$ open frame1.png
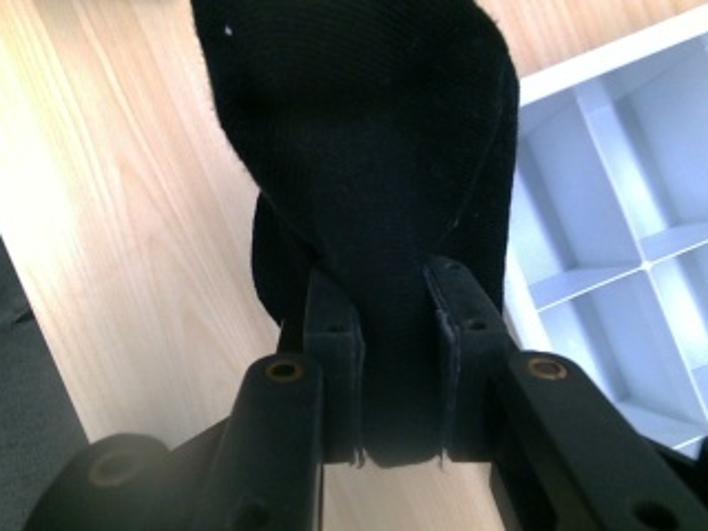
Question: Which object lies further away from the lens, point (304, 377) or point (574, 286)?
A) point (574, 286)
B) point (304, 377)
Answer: A)

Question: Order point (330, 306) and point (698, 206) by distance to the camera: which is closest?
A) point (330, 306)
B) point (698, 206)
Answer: A)

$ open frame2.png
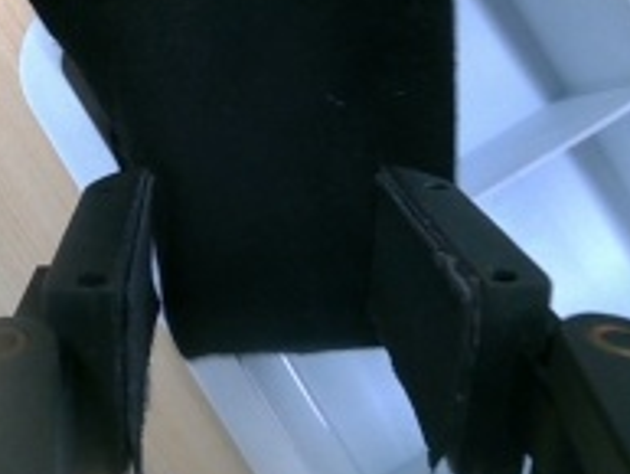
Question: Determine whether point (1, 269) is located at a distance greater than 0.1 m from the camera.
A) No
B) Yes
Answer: B)

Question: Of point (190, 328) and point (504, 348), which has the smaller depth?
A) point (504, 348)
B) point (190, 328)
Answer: A)

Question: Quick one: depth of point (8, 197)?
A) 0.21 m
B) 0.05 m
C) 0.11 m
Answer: A)

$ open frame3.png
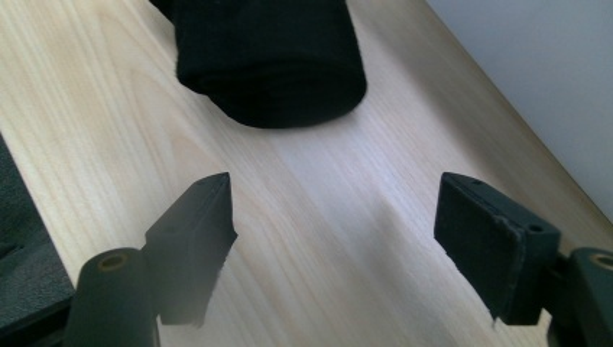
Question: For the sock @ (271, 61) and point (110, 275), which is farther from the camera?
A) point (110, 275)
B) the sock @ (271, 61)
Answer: B)

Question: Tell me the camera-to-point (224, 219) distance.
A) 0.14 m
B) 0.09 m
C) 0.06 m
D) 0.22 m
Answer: B)

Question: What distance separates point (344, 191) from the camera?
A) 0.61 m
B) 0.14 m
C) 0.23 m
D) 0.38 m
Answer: B)

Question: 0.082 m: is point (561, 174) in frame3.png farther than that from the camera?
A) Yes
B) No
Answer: A)

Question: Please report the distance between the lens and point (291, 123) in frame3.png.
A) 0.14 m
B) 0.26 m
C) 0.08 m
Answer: A)

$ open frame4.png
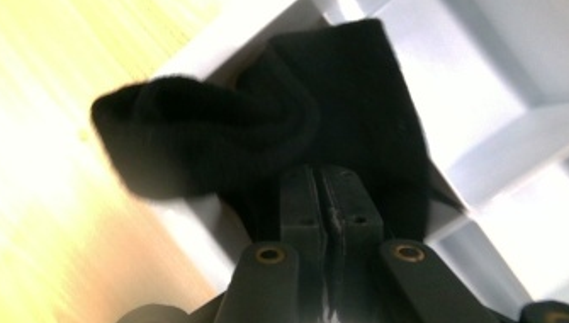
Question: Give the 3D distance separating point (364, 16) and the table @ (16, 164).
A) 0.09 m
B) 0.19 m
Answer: B)

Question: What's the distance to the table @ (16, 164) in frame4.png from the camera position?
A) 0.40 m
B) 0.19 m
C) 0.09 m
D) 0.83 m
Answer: B)

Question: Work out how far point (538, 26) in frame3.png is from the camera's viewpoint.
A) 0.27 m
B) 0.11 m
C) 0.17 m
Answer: B)

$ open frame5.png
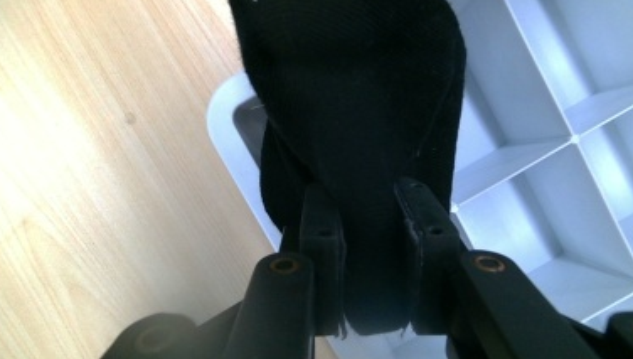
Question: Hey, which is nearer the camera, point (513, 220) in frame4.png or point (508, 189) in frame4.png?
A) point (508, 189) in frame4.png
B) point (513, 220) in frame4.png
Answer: A)

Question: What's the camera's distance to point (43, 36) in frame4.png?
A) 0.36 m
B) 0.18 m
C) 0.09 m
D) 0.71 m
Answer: B)

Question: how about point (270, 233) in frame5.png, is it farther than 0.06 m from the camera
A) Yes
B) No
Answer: A)

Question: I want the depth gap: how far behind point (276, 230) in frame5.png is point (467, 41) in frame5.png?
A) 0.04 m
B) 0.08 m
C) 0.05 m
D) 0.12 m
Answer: B)

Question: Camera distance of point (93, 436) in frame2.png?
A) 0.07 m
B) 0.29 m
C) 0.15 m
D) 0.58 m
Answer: A)

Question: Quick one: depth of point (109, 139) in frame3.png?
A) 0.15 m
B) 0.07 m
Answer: A)

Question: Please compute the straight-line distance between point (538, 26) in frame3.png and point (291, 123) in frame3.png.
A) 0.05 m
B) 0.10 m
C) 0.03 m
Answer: B)

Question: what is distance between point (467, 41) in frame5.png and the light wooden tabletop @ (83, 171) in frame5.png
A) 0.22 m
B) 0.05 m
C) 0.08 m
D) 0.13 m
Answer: A)

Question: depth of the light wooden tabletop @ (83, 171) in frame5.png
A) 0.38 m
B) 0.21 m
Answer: B)

